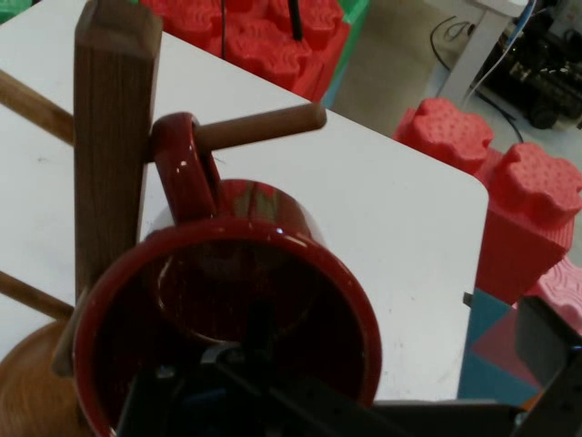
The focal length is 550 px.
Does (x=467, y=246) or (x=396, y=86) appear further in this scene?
(x=396, y=86)

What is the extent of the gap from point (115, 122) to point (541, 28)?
72.43 inches

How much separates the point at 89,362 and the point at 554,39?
1.853m

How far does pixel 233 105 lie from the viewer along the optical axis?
639 mm

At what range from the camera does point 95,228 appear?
0.694 ft

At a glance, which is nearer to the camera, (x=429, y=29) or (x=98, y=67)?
(x=98, y=67)

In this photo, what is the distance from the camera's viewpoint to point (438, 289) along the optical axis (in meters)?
0.540

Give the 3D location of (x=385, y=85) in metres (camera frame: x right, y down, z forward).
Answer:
(0.288, -0.409, 1.700)

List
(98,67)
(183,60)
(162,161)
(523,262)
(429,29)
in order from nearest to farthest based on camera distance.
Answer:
(98,67)
(162,161)
(183,60)
(523,262)
(429,29)

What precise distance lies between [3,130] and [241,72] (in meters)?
0.281

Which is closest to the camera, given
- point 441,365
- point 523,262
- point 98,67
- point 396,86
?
point 98,67

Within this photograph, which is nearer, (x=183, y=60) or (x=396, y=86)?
(x=183, y=60)

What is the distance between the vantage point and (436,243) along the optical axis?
58.1 centimetres

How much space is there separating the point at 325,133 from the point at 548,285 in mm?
471

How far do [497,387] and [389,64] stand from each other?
112.2cm

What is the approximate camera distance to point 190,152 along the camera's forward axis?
0.176 m

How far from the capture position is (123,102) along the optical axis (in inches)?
6.50

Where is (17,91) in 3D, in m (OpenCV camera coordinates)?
(-0.083, -0.039, 0.169)

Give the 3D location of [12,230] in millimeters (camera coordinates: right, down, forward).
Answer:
(-232, 11, 461)

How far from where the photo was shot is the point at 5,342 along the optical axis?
0.401 metres

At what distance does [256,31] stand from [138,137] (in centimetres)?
71.6

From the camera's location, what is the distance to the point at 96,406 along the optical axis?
174 millimetres

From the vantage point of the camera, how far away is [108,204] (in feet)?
0.660
